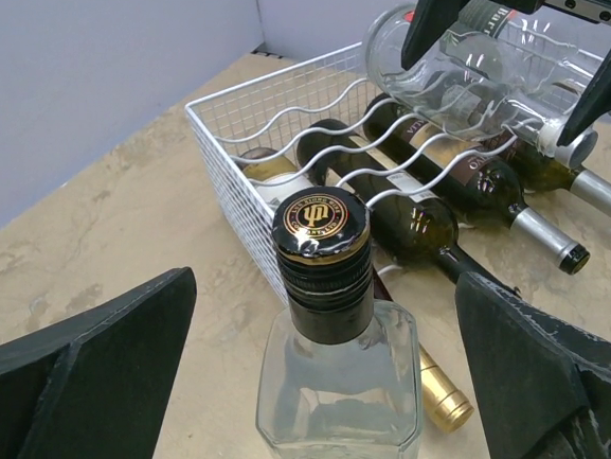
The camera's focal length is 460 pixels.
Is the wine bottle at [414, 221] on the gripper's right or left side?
Looks like right.

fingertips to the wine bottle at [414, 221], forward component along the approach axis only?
Roughly 190 millimetres.

